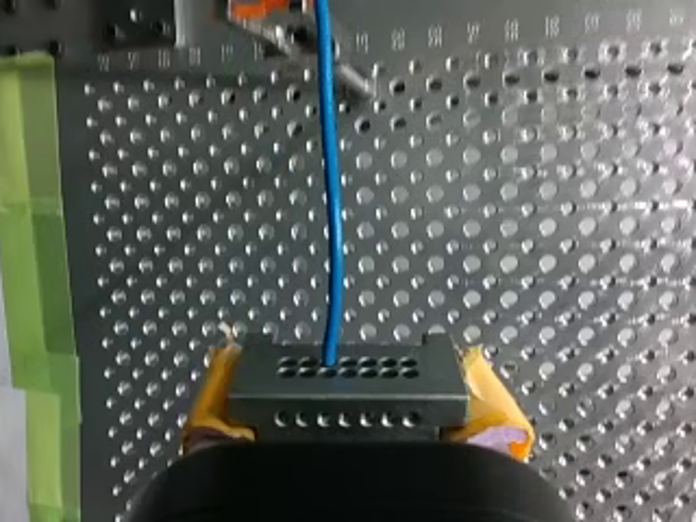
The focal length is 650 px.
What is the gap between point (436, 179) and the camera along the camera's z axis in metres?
0.366

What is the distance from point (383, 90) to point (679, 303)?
7.64 inches

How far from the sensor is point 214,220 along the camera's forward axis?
0.396 metres

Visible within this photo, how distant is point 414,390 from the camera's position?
0.109 meters

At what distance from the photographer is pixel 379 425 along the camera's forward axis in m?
0.109

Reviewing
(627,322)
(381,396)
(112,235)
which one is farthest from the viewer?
(112,235)

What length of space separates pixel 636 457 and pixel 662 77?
0.660 ft

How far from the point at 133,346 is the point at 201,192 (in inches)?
4.32

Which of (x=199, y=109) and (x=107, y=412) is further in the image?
(x=107, y=412)

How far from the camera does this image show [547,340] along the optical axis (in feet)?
1.191

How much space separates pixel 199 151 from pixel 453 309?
177mm

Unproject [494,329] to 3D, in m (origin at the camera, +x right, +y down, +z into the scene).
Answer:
(0.082, 0.038, 0.366)

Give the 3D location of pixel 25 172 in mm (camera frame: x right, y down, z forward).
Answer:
(-206, -56, 419)

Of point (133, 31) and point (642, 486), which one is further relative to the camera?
point (133, 31)

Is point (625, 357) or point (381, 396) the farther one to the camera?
point (625, 357)

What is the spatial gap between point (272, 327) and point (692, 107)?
25.5cm

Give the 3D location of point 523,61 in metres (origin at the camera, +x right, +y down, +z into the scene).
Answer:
(0.092, -0.105, 0.351)

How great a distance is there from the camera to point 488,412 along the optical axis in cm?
11.5

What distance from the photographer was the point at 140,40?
38.9 cm

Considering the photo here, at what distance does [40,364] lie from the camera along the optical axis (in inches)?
16.97

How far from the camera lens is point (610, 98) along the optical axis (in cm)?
34.4

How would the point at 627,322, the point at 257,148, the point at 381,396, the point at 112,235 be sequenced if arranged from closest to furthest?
the point at 381,396
the point at 627,322
the point at 257,148
the point at 112,235

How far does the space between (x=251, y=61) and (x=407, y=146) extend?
10.4 centimetres
